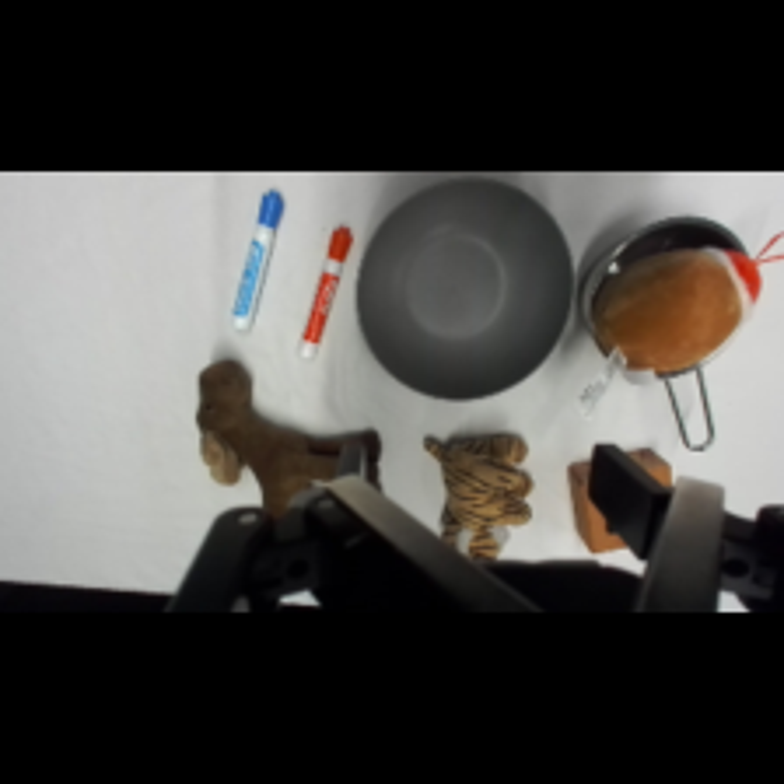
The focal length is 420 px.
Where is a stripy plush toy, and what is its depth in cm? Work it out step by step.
Position in the image: (477, 484)
Edge pixels: (445, 500), (528, 490)
Apparent span = √((528 - 445)² + (500 - 490)²) = 84 px
Actual span ≈ 8.6 cm
Distance = focal length × actual span / apparent span = 420 × 8.6 / 84 = 43.0 cm
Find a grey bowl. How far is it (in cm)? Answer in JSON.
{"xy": [467, 285], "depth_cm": 39.5}
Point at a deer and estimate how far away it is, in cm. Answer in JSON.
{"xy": [264, 446], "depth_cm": 40.4}
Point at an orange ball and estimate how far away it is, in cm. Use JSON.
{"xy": [680, 309], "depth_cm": 30.7}
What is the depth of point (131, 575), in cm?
50.6
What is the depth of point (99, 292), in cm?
40.0
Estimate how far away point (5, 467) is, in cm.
45.8
